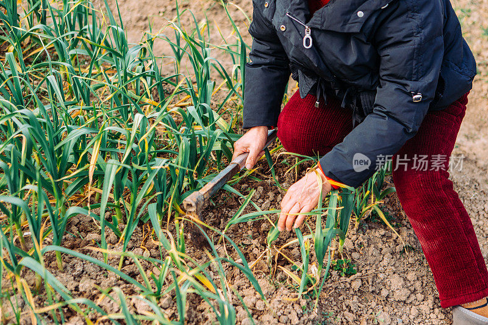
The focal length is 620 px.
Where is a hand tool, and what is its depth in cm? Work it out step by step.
Pixel: (212, 188)
Endpoints: (189, 222), (269, 130)
Apparent span = sqrt((269 - 189)^2 + (222 - 130)^2) = 122 px
Physical span: about 29.0 cm
Depth = focal length * physical span / apparent span = 620 * 29.0 / 122 = 147.4 cm
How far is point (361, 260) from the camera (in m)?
1.595
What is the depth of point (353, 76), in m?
1.421
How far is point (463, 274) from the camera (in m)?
1.449
